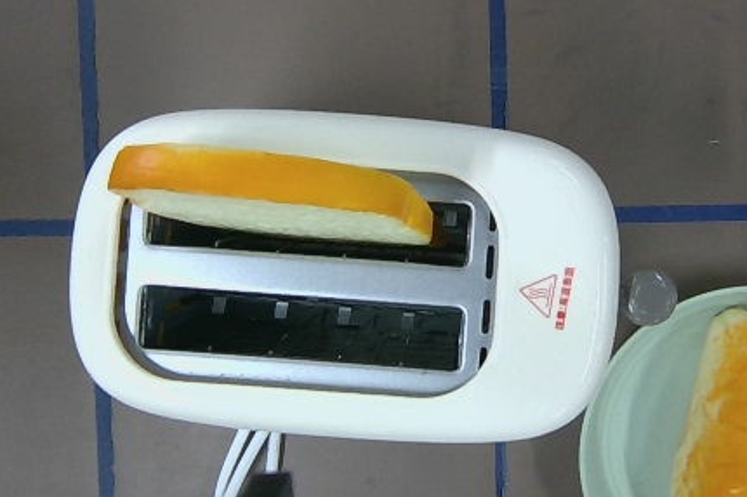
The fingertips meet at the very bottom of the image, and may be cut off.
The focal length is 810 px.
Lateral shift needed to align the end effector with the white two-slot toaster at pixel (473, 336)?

0.013 m left.

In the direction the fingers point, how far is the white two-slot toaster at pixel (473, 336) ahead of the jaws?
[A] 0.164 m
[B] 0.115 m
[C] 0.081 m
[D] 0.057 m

A

